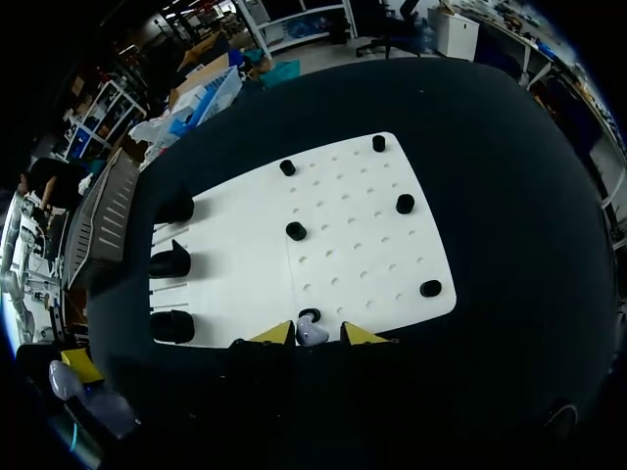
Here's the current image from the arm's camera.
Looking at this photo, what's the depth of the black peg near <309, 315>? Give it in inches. 4.7 inches.
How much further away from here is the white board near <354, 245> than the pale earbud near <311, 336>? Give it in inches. 1.4 inches.
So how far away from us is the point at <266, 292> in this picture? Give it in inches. 5.9 inches.
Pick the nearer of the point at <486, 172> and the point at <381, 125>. The point at <486, 172>.
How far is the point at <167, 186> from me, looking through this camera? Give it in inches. 9.6 inches.
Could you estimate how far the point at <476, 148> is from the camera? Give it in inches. 5.6 inches.
